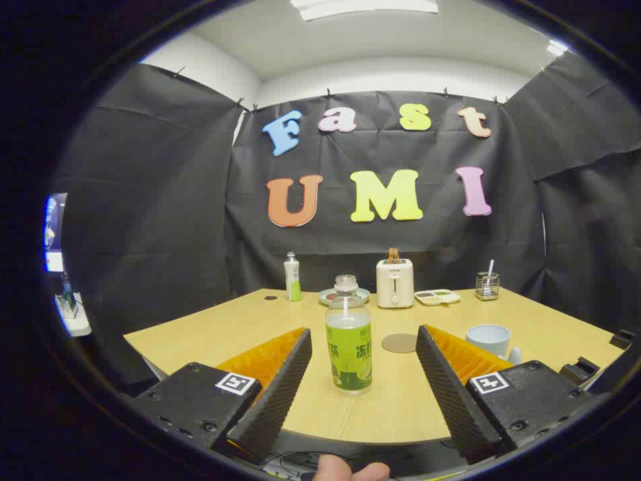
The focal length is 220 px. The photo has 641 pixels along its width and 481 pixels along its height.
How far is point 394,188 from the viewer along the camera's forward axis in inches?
37.91

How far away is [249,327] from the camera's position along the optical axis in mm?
532

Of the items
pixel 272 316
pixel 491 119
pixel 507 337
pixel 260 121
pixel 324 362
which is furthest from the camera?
pixel 260 121

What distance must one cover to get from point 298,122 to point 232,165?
1.662 ft

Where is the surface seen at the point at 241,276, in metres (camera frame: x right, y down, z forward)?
(-0.441, 0.221, 1.111)

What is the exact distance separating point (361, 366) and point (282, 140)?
1309 millimetres

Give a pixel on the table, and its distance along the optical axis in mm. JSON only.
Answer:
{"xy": [228, 327], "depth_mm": 516}

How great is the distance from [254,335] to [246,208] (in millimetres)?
828

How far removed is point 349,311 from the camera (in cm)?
24.6

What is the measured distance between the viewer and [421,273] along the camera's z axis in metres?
0.877

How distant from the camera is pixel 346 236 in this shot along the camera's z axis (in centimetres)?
99.6

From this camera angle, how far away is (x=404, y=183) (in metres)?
0.952

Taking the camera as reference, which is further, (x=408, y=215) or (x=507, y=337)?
(x=408, y=215)

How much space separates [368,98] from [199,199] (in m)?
1.204

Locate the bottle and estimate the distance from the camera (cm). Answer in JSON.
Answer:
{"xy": [348, 334], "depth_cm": 23.3}

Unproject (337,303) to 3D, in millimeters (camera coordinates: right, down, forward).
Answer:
(19, 90, 258)

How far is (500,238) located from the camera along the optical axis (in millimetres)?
770

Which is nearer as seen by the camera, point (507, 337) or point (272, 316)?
point (507, 337)

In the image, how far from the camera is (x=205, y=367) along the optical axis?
0.075 metres
